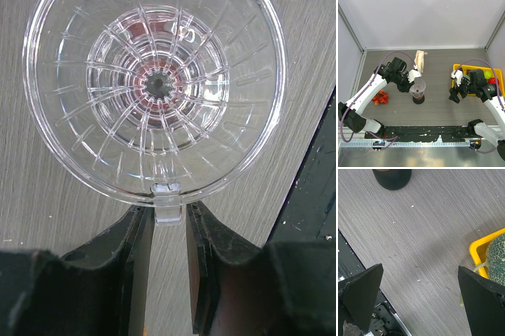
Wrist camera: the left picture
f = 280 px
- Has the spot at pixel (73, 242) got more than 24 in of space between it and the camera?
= Nope.
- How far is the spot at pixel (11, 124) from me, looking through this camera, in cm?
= 31.6
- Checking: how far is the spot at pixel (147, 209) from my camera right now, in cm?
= 13.0
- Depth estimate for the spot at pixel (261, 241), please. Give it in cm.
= 37.4
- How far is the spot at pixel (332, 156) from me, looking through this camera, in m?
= 0.339
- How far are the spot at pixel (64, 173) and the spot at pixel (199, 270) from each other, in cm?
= 28.2
